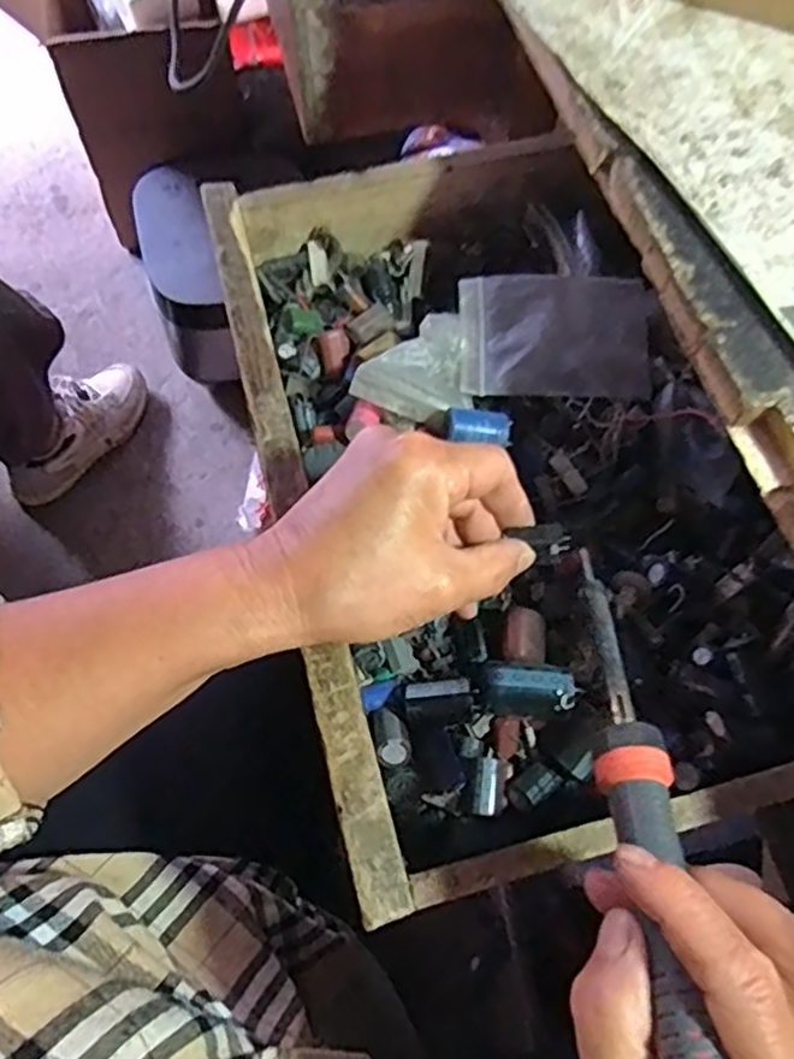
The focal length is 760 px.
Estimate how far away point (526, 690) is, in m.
0.357
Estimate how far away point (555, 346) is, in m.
0.405
